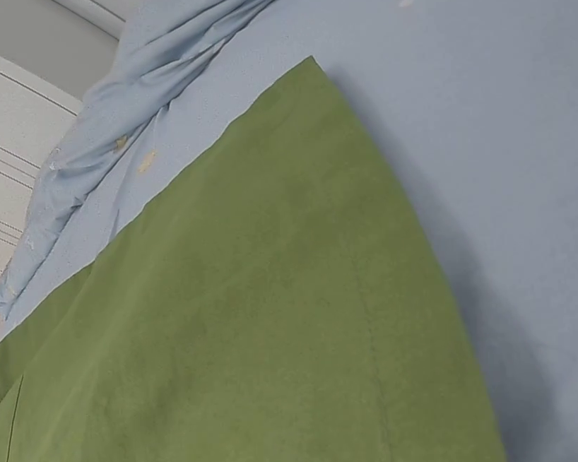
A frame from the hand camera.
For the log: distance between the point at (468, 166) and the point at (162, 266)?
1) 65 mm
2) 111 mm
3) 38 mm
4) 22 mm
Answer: 2
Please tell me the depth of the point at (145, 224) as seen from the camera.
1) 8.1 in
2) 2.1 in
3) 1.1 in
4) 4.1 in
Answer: 1
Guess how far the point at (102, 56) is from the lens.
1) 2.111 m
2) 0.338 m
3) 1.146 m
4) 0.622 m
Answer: 3
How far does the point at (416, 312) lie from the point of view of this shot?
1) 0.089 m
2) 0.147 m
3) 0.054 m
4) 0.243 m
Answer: 1
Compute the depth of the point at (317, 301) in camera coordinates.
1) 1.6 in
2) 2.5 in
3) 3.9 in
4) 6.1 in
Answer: 3
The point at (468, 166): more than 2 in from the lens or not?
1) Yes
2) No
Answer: 1
